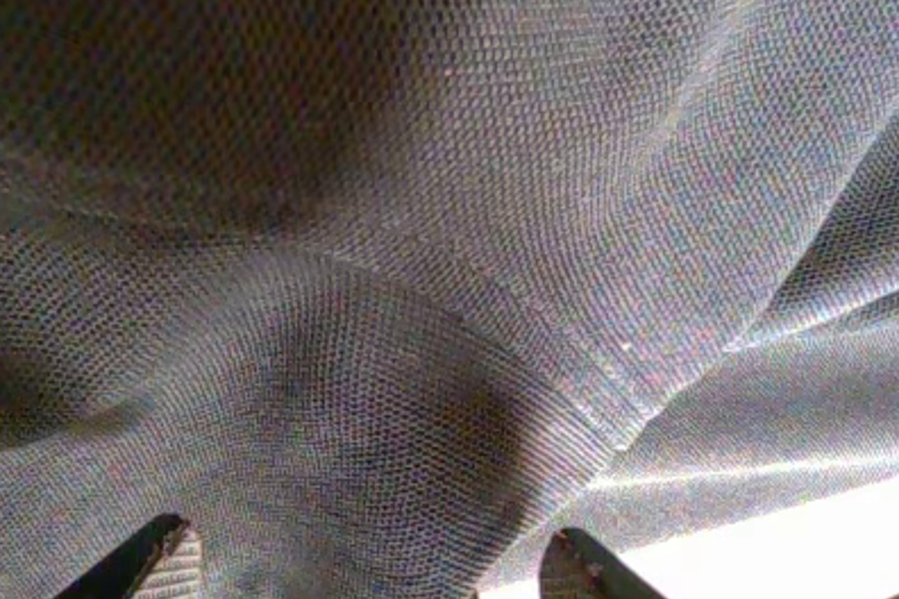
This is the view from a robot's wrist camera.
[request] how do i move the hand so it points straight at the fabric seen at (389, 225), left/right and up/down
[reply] right 0.002 m; up 0.045 m
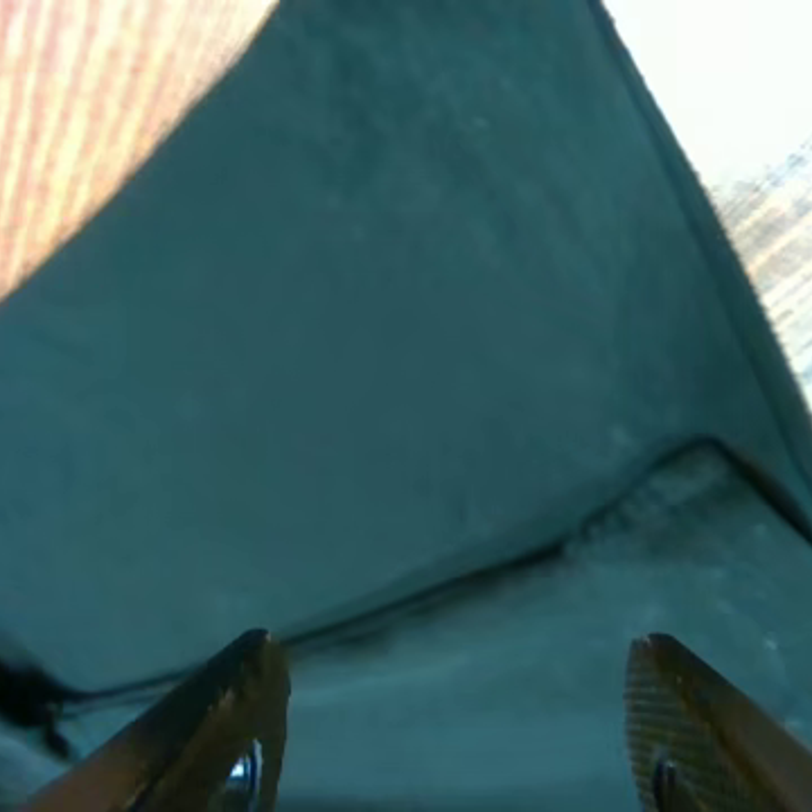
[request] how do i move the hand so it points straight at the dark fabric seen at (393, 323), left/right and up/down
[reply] left 0.019 m; up 0.002 m
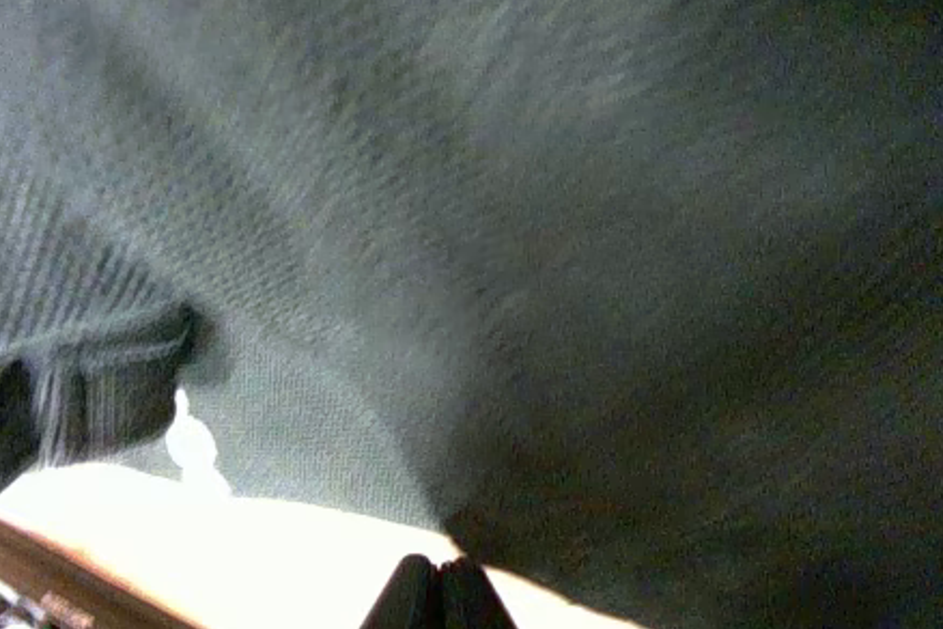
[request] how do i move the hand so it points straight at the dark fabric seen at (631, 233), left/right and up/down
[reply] right 0.018 m; up 0.053 m
